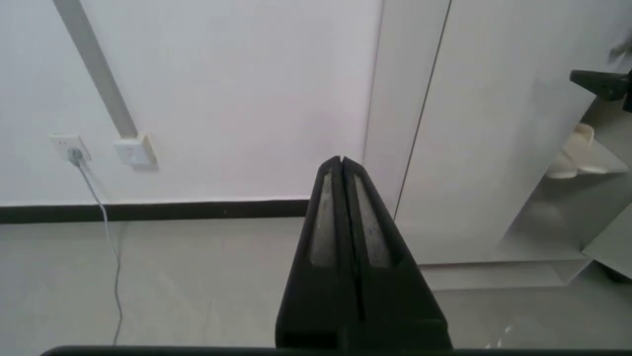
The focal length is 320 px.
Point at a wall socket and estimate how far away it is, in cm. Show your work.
Pixel: (64, 141)
Opposite edges: (53, 146), (85, 147)
Size in pixels = √((85 − 53)² + (147 − 146)²) = 32 px
Real size ≈ 6.9 cm
Distance = focal length × real size ÷ size in pixels = 320 × 6.9 ÷ 32 = 69.0 cm
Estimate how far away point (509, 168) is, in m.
0.509
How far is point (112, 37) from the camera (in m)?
0.582
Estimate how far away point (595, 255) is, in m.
0.675
